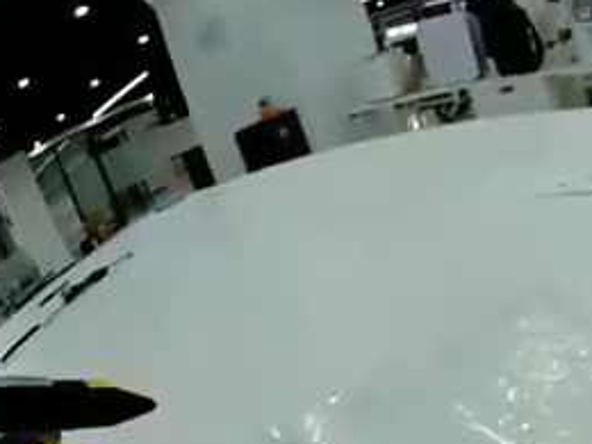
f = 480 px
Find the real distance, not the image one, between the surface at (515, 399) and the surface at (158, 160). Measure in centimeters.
Approximately 543.1 centimeters.

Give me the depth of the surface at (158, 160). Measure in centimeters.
Approximately 531.8 centimeters.

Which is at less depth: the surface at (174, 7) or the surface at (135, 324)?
The surface at (135, 324).

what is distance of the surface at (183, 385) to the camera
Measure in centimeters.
Approximately 41.6 centimeters.

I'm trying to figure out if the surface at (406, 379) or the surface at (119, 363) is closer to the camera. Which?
The surface at (406, 379).

